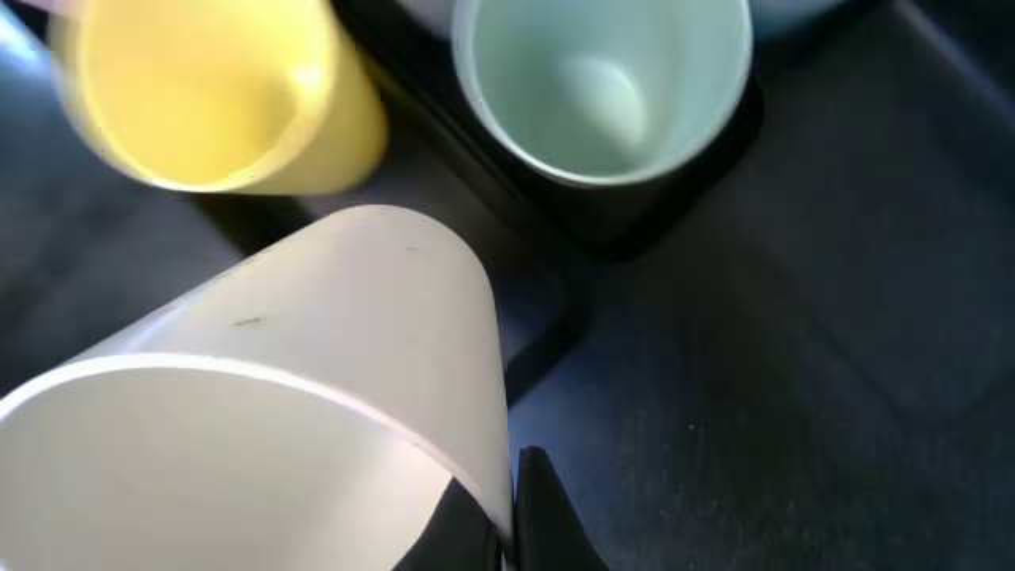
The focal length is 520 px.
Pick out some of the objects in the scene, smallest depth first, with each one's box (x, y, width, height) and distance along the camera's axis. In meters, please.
1. yellow cup: [51, 0, 336, 195], 0.165 m
2. black plastic tray: [333, 0, 431, 259], 0.214 m

